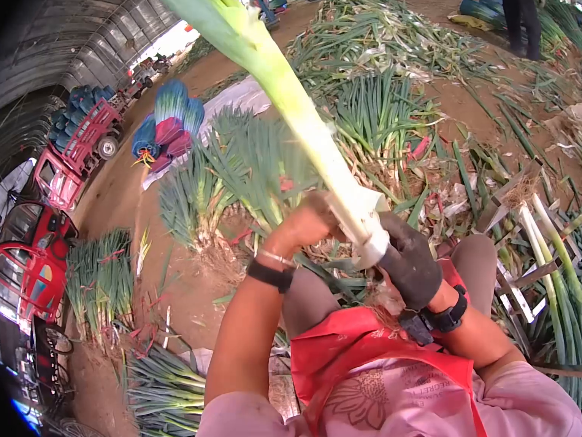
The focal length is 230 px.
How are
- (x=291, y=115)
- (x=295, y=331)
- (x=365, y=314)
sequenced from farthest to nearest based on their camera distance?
(x=295, y=331), (x=365, y=314), (x=291, y=115)

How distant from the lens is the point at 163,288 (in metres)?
1.296

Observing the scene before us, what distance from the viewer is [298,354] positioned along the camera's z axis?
15.76 inches

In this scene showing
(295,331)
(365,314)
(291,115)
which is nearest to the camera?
(291,115)

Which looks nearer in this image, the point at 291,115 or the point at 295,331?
the point at 291,115

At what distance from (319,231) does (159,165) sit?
7.106 ft

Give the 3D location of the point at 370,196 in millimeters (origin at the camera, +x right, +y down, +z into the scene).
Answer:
(84, -23, 237)

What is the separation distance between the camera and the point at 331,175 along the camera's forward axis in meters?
0.231

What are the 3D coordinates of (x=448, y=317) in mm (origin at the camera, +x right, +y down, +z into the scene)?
(200, 134, 235)

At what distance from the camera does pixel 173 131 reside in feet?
5.711

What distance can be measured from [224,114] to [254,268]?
148.1cm

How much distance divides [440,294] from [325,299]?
0.292 meters

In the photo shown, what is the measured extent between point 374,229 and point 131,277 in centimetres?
188.5

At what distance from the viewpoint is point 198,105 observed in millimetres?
2184

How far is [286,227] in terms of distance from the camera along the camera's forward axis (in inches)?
12.30

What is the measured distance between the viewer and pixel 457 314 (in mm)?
231

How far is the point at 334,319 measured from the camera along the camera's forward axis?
0.404m

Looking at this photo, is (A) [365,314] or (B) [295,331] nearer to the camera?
(A) [365,314]

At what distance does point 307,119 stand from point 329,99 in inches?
56.64

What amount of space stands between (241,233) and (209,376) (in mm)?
817

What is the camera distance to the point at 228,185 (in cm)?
107.9

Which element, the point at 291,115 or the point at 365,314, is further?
the point at 365,314

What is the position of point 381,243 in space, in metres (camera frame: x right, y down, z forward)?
(0.101, 0.029, 0.249)
